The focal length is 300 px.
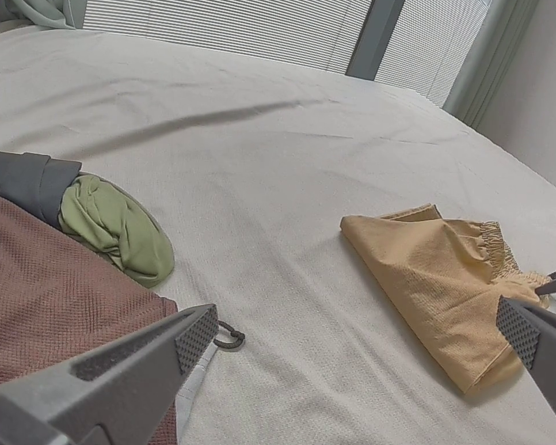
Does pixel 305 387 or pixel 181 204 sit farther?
pixel 181 204

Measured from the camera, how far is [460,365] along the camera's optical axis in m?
0.25

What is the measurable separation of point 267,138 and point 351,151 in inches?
7.18

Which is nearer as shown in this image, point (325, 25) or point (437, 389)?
point (437, 389)

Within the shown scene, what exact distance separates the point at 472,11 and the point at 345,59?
0.93m

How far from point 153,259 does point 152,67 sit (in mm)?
623

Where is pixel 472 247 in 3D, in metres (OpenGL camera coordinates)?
(0.283, -0.049, -0.387)

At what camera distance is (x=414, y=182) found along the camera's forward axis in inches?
22.35

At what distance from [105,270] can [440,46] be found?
189.0 centimetres

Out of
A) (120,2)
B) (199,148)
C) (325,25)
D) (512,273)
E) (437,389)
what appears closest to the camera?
(437,389)

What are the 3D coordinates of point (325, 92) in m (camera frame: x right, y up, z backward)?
(0.148, 0.432, -0.924)

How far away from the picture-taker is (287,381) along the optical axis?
25.1cm

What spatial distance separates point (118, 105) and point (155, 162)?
0.627 ft

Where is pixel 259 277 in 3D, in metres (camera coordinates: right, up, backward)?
(-0.021, -0.059, -0.325)

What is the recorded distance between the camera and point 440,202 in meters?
0.52

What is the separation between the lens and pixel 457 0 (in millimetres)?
1176

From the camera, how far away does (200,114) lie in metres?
0.55

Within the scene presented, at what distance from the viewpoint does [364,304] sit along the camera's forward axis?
326mm

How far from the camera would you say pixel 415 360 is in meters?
0.28

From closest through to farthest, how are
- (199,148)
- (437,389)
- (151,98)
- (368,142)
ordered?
(437,389), (199,148), (151,98), (368,142)

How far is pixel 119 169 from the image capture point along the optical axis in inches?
15.34

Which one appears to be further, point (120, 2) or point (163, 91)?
point (120, 2)

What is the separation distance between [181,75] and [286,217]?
0.53 m
